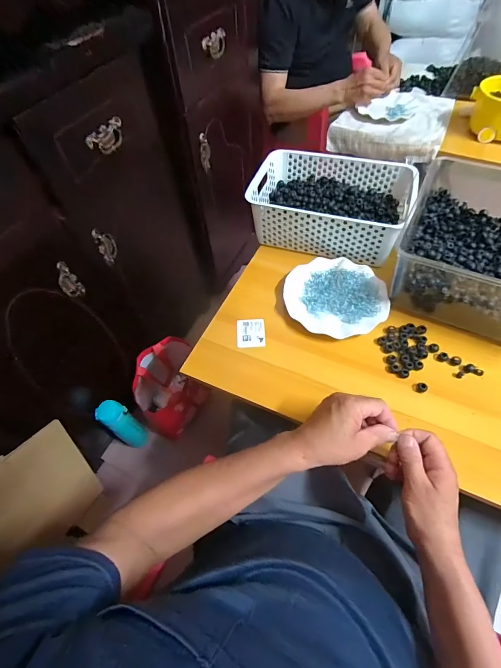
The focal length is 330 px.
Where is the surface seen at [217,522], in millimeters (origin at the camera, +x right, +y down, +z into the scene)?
(-39, 225, 398)

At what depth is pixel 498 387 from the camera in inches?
20.32

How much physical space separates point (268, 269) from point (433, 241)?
0.322 m

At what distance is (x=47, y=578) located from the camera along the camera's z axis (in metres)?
0.262

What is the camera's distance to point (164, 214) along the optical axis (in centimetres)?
86.8

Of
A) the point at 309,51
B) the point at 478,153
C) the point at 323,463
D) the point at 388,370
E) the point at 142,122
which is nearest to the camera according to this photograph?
the point at 323,463

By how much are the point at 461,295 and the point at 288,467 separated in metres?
0.392

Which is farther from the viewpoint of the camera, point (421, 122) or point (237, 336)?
point (421, 122)

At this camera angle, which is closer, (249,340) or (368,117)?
(249,340)

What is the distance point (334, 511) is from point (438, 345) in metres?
0.321

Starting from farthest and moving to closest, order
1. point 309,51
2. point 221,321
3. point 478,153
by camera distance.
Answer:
point 309,51 > point 478,153 > point 221,321

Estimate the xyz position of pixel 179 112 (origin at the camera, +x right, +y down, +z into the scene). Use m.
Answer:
(-0.154, -0.480, 0.719)

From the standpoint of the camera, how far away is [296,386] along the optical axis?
0.528 m

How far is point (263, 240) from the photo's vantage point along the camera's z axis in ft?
2.310

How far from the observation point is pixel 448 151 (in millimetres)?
931

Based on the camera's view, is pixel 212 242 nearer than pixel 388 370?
No

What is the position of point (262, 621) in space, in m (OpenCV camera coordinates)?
(0.010, 0.245, 0.284)

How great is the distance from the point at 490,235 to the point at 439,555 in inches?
22.76

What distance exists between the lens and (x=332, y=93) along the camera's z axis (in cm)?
102.9

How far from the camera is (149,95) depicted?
65.8cm

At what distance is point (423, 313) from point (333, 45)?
1042 mm

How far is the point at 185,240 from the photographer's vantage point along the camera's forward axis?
96.2 cm

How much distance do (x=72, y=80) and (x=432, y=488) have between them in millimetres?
769
